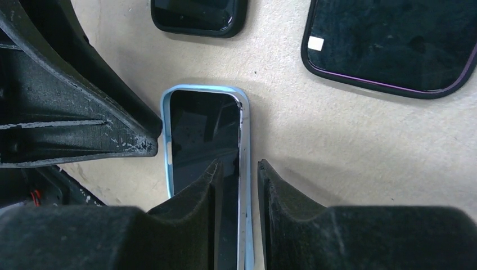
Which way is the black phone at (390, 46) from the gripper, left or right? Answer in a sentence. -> For alignment with the black phone at (390, 46), the direction of travel is right.
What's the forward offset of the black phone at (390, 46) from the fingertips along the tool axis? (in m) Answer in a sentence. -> Counting only the direction the gripper points, the black phone at (390, 46) is ahead of the jaw tips by 0.022 m.
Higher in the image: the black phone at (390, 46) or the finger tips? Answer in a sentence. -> The black phone at (390, 46) is higher in the image.
